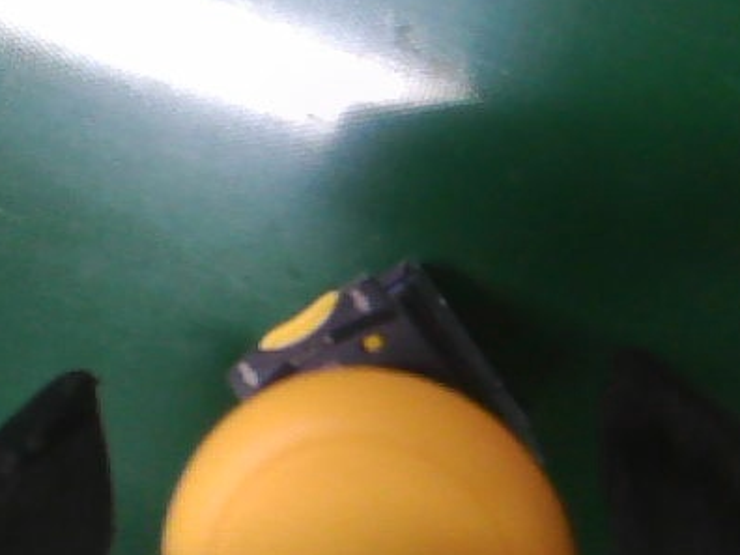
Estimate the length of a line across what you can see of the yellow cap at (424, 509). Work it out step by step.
Physical size ≈ 4.3 cm
Edge pixels: (169, 509), (563, 509)
Size in the image = 563 - 169 = 394 px
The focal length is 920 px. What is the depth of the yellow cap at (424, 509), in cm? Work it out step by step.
Depth = focal length * physical size / size in the image = 920 * 4.3 / 394 = 10.0 cm
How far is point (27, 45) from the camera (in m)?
0.16
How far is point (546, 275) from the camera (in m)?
0.15
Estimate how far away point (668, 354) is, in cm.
15.3
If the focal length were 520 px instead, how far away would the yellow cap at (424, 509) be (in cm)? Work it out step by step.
Depth = focal length * physical size / size in the image = 520 * 4.3 / 394 = 5.7 cm
